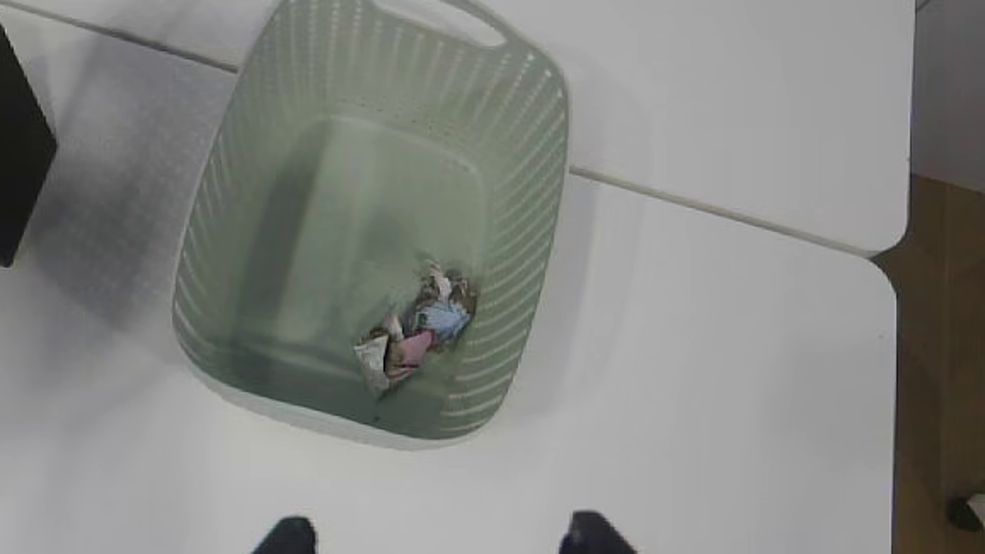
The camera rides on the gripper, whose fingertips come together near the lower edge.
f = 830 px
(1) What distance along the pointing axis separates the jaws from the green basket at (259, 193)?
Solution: 34.7 centimeters.
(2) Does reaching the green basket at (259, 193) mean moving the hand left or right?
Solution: Left.
